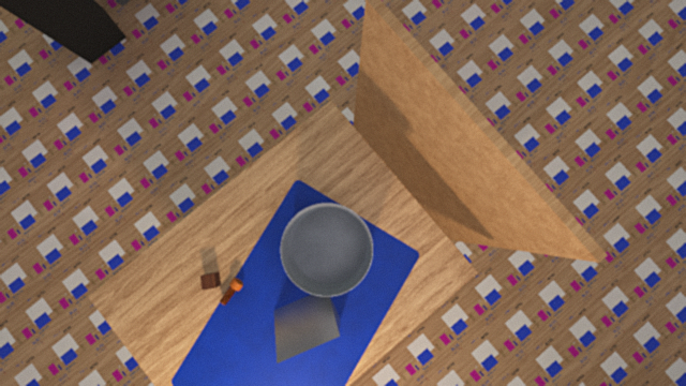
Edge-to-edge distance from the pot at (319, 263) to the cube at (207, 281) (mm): 192
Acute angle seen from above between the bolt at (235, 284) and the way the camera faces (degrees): 36
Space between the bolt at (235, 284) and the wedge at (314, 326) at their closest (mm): 100
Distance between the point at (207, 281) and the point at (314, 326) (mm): 288
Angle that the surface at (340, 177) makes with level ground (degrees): 0
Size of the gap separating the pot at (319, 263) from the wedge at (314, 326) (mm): 10
